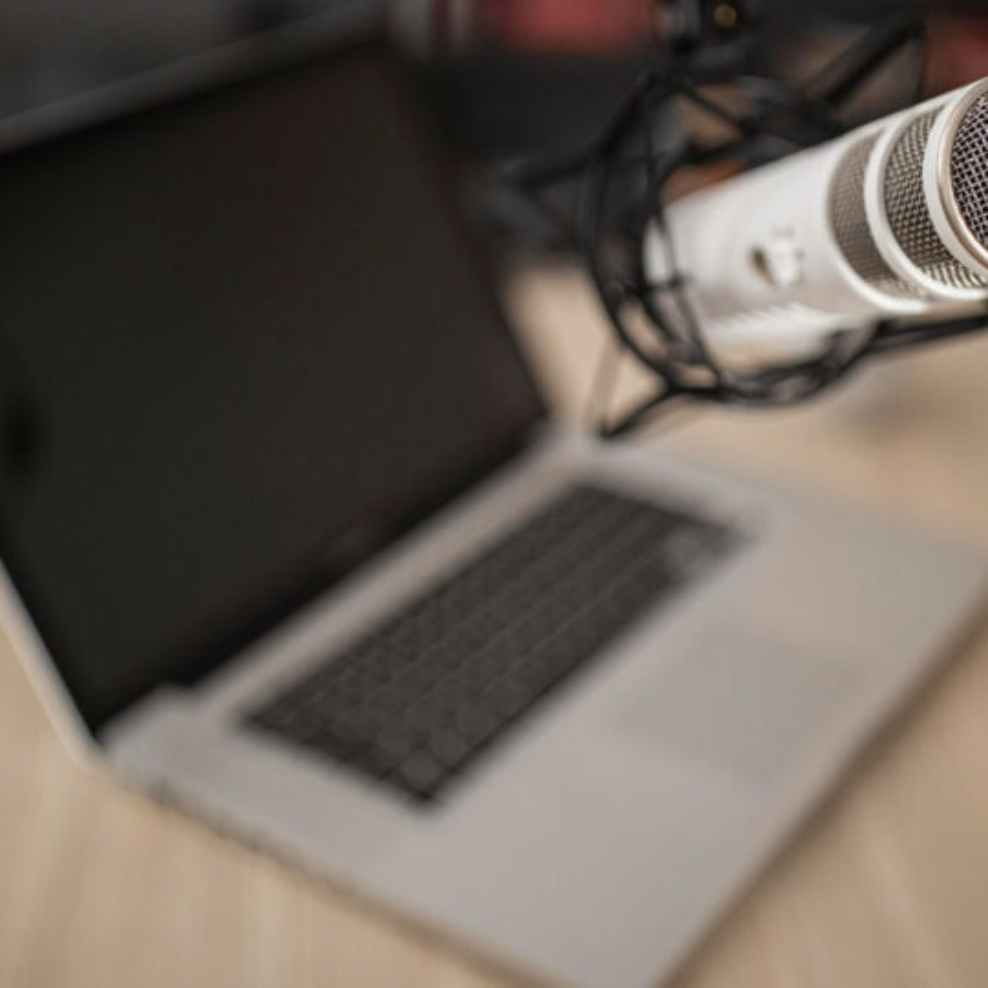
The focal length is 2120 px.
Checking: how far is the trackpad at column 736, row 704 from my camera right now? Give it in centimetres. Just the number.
86.4
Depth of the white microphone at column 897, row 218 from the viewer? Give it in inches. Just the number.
23.9
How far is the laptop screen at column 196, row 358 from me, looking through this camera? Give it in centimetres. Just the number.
91.3
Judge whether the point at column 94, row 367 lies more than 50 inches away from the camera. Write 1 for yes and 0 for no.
0
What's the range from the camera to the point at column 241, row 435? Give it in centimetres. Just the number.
92.4
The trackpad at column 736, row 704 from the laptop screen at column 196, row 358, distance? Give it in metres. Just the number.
0.275
